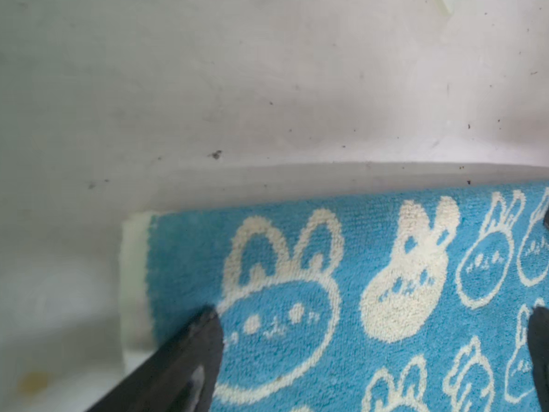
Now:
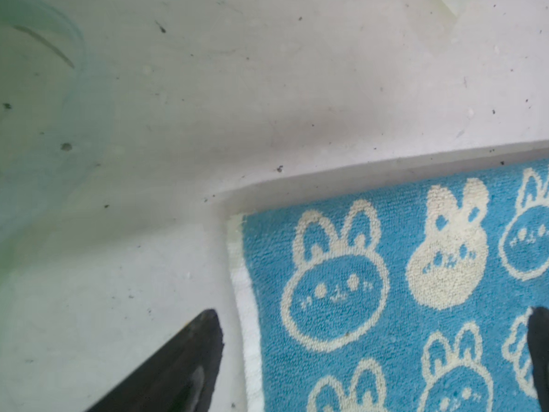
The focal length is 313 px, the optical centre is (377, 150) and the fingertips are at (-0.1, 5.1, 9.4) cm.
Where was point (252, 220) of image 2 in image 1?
[167, 225]
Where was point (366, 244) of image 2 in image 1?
[323, 267]
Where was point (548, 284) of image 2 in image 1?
[493, 313]
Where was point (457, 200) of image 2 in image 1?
[429, 220]
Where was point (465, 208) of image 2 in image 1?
[436, 230]
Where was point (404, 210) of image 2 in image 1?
[373, 227]
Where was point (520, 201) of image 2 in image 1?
[484, 226]
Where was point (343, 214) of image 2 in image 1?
[299, 226]
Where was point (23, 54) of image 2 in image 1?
out of view
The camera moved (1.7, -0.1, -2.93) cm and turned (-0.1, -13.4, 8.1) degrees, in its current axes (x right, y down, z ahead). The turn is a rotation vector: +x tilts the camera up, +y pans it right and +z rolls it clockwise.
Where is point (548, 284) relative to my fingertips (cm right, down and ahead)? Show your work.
In image 1: (493, 313)
Lens distortion: small
Without the rotation = (493, 313) rotated by (0.1, 13.4, -8.1) degrees = (612, 309)
Parallax in x = 612 - 548 = 64 px
Pixels from centre = 612 - 377 = 235 px
Depth = (focal length × move right - pixels from centre × move ahead) / parallax = (313 × 1.7 - 235 × (-2.93)) / 64 = (532.1 - (-688.55)) / 64 = 1220.65 / 64 = 19.1 cm
Right of the camera ≈ 10.5 cm
Down from the camera ≈ 7.7 cm
Offset = (right, down, depth) - fingertips = (10.5, 7.7, 19.1) - (-0.1, 5.1, 9.4) = (10.6, 2.6, 9.7) cm
Between the fingers? no
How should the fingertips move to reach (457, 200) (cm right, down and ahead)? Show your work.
In image 1: (429, 220)
Lens distortion: small
Without the rotation = (429, 220) rotated by (0.1, 13.4, -8.1) degrees = (519, 211)
Parallax in x = 519 - 457 = 62 px
Pixels from centre = 519 - 377 = 142 px
Depth = (focal length × move right - pixels from centre × move ahead) / parallax = (313 × 1.7 - 142 × (-2.93)) / 62 = (532.1 - (-416.06)) / 62 = 948.16 / 62 = 15.3 cm
Right of the camera = (x - centre x) × depth / focal length = (457 - 377) × 15.3 / 313 = 3.9 cm
Down from the camera = (y - centre y) × depth / focal length = (200 - 150) × 15.3 / 313 = 2.4 cm
Offset = (right, down, depth) - fingertips = (3.9, 2.4, 15.3) - (-0.1, 5.1, 9.4) = (4.0, -2.7, 5.9) cm
Between the fingers? no
